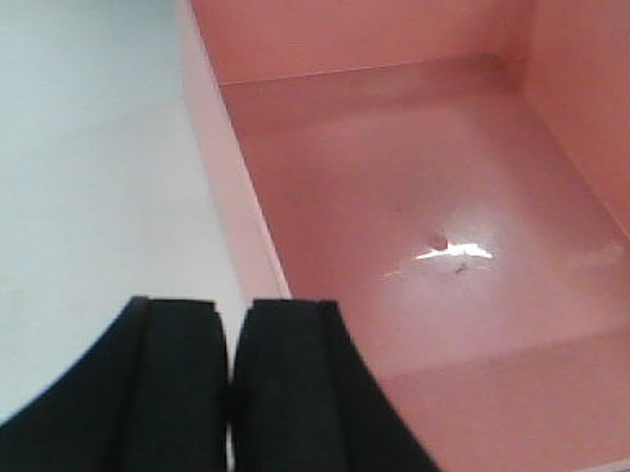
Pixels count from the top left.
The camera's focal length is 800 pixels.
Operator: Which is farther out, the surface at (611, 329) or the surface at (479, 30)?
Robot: the surface at (479, 30)
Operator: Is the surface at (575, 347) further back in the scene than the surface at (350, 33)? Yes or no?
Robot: no
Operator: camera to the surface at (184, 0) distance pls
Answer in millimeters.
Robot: 396 mm
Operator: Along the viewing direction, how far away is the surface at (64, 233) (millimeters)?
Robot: 406 mm
